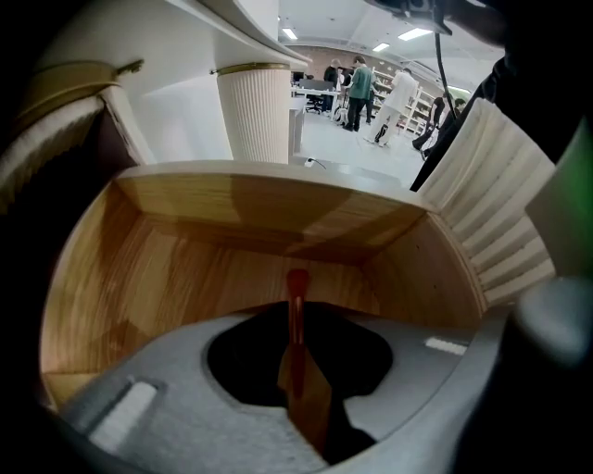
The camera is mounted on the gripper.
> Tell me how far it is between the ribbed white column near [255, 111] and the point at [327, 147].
1.90 meters
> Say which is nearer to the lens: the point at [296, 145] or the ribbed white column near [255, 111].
The ribbed white column near [255, 111]
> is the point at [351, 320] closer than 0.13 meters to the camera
Yes
